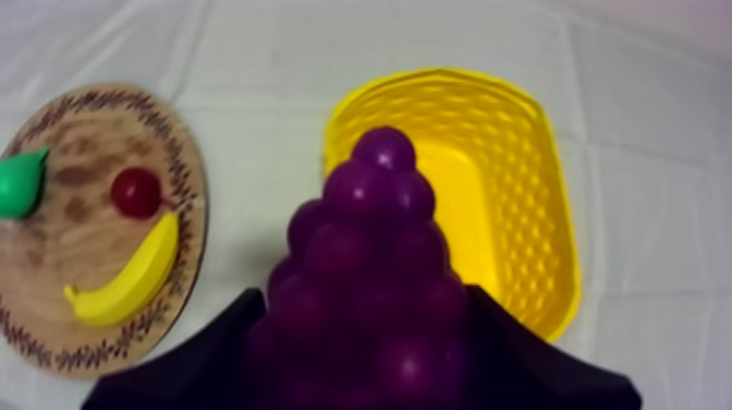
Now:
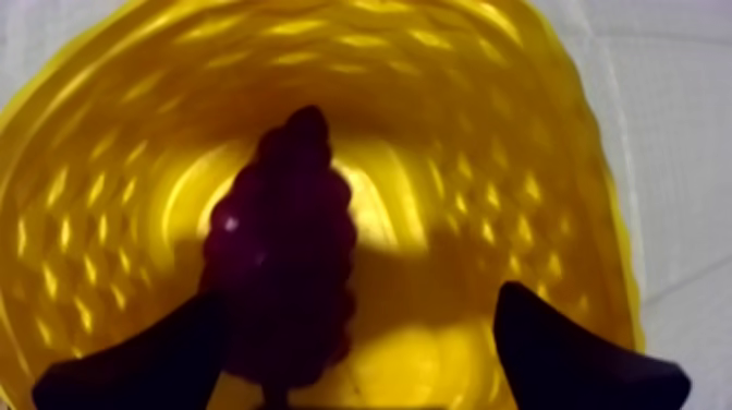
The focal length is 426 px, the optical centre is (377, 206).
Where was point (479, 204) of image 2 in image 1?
[512, 195]
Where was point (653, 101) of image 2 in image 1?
[619, 183]
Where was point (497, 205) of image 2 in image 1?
[520, 193]
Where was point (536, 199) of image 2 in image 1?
[536, 184]
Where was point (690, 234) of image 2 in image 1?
[638, 266]
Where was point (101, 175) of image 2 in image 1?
[356, 131]
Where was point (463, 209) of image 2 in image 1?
[504, 200]
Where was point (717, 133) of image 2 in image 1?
[665, 212]
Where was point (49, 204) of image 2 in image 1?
[344, 128]
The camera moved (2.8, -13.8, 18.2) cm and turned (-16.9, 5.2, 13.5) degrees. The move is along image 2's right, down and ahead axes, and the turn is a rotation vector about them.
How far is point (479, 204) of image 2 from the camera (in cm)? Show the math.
In image 1: (512, 195)
Lens distortion: small
With the camera's turn undone = (512, 195) rotated by (16.9, -5.2, -13.5) degrees = (456, 39)
Disparity in y = 39 - 204 = -165 px
Pixels from centre = 39 - 206 = -167 px
Depth = (focal length * move down - pixels from centre * move ahead) / disparity = (426 * (-13.8) - (-167) * 18.2) / (-165) = (-5878.8 - (-3039.4)) / (-165) = -2839.4 / (-165) = 17.2 cm
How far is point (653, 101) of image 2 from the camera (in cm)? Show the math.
In image 1: (619, 183)
Lens distortion: too large to triangulate
Depth by eye ≈ 22.7 cm
